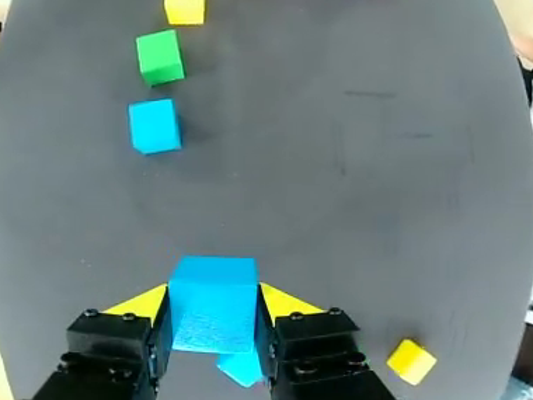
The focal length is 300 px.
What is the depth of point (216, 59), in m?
0.228
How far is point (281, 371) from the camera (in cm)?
6.5
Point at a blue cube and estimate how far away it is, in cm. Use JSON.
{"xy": [212, 289], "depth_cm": 9.1}
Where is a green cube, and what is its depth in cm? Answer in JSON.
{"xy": [156, 49], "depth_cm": 19.8}
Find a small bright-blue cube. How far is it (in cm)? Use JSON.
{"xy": [153, 120], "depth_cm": 19.4}
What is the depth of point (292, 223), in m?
0.220
